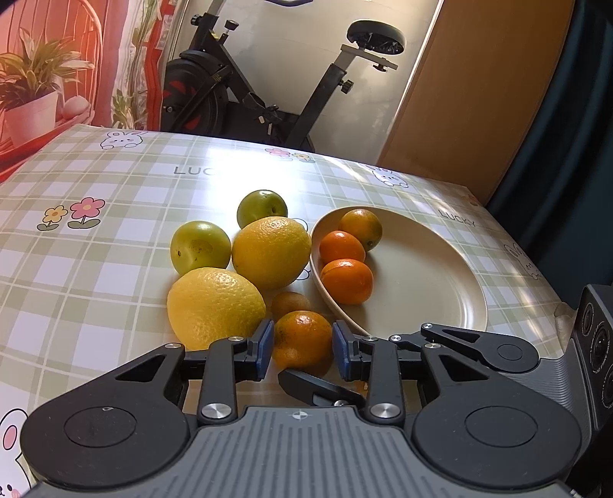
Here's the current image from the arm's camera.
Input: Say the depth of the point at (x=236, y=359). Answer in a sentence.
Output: I'd say 0.097 m.
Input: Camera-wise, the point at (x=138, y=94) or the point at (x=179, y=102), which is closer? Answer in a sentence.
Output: The closer one is the point at (x=138, y=94).
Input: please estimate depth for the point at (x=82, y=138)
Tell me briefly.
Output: 0.316 m from the camera.
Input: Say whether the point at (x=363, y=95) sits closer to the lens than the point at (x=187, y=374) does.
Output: No
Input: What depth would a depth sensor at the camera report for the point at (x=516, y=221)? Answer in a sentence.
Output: I'd say 0.522 m.
